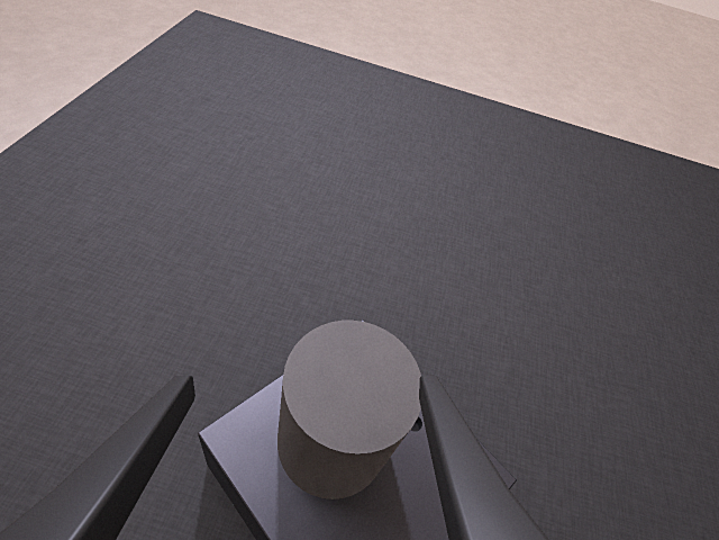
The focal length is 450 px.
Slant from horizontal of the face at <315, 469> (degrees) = 90
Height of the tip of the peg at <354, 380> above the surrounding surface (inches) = 2.5
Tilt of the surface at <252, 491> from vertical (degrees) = 90
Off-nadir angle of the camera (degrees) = 40
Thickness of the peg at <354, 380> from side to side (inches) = 2.0
